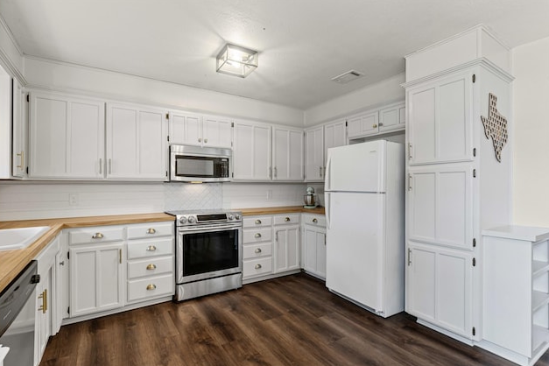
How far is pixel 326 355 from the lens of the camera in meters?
2.14

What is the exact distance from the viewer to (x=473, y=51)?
2.29 m

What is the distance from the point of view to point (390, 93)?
336 centimetres

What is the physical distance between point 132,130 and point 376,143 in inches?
103

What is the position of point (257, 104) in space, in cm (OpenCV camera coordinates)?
(-25, -116, 425)

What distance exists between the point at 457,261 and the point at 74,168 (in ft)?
11.9

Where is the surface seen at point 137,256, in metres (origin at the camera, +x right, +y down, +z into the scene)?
(-1.39, 0.75, 2.88)

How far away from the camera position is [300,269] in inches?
161

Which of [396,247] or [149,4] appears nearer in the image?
[149,4]

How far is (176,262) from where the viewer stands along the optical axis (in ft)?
10.1

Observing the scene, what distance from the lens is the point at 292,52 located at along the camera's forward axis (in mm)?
2736

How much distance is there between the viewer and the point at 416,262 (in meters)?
2.63

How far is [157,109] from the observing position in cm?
331

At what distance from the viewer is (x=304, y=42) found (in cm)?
254

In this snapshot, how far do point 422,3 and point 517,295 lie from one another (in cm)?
222

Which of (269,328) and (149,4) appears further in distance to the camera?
(269,328)

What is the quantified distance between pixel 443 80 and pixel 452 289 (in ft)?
5.77

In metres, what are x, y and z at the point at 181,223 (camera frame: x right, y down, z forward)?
(-1.01, 0.44, 3.09)

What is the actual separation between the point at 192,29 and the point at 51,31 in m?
1.16

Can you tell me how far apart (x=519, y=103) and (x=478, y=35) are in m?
0.81

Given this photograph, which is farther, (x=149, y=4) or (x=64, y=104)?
(x=64, y=104)
